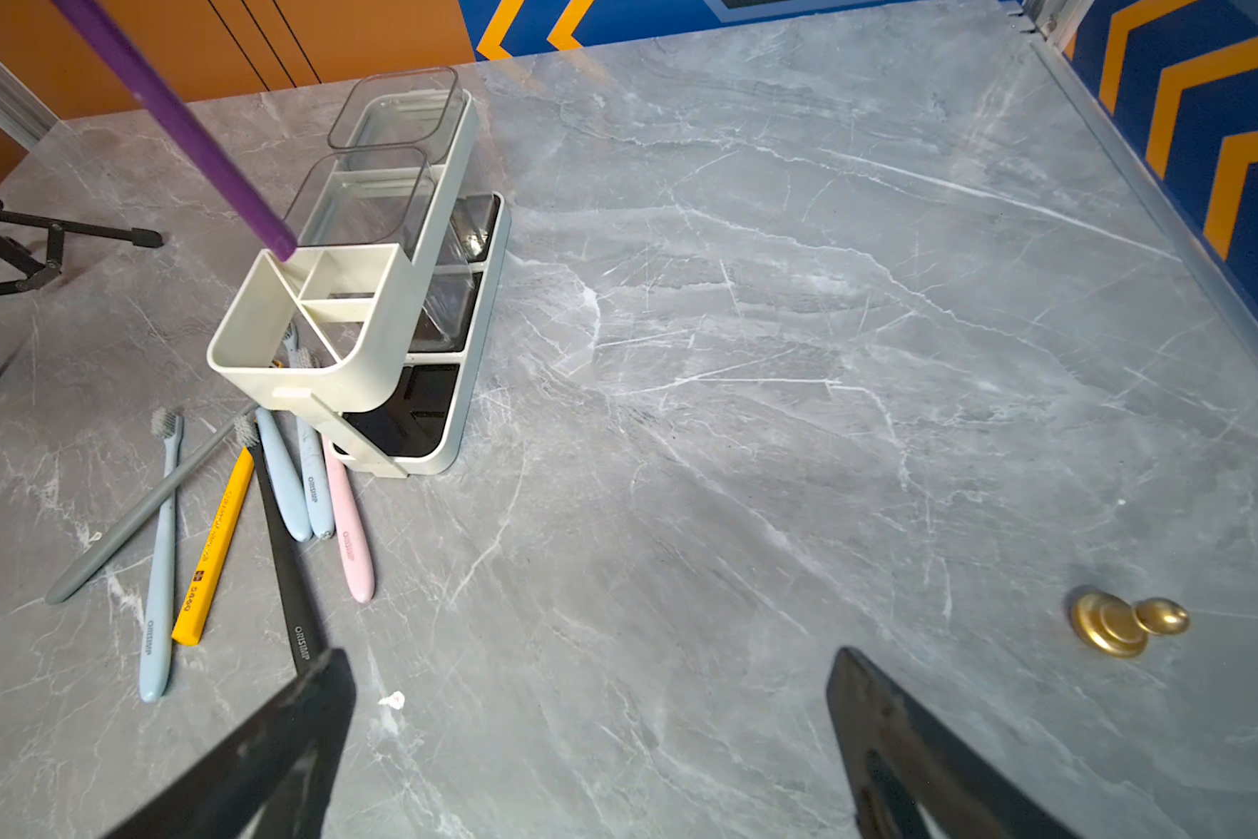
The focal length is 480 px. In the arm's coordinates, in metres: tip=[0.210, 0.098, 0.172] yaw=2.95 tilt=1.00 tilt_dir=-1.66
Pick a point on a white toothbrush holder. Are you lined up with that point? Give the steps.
White toothbrush holder: pixel (373, 331)
Where the gripper would land, going straight down: (645, 690)
Gap right in the picture ≈ -0.113 m
Gap up in the picture ≈ 0.134 m
Picture right, in the arm's axes = (cos(yaw), sin(yaw)) = (cos(2.95), sin(2.95)) = (-0.982, 0.190)
Picture up, in the arm's axes = (-sin(yaw), cos(yaw)) = (-0.190, -0.982)
Move = gap right · picture right + gap up · picture up = -0.113 · (-0.982, 0.190) + 0.134 · (-0.190, -0.982) = (0.086, -0.153) m
Goal = tip + move = (0.210, 0.098) + (0.086, -0.153) = (0.296, -0.055) m
Distance to move = √(0.086² + (-0.153)²) = 0.176 m
Lined up (within 0.02 m)? 0.176 ≥ 0.02, so no
